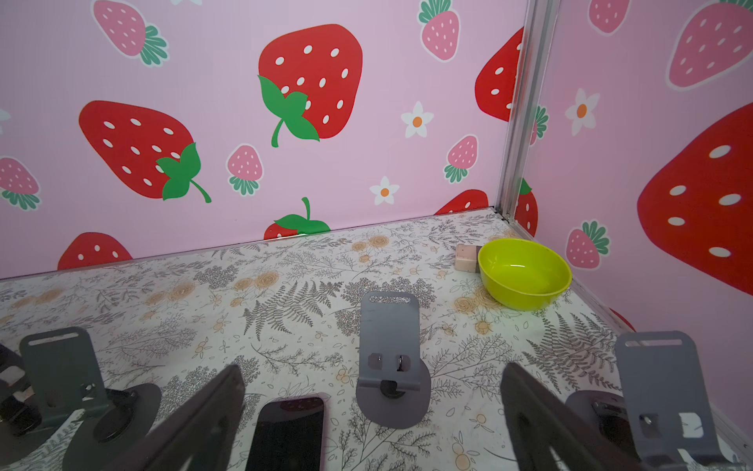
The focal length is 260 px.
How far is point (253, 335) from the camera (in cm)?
37.3
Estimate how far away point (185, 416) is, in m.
0.070
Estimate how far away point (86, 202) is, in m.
0.519
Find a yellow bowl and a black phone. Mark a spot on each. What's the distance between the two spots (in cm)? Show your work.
Yellow bowl: pixel (526, 275), depth ≈ 39.7 cm
Black phone: pixel (286, 444), depth ≈ 25.8 cm
Gap across the image ≈ 34.3 cm
Depth gap = 39.7 - 25.8 = 13.9 cm
Total distance = √(gap across the image² + depth gap²) = √(34.3² + 13.9²) = 37.0 cm
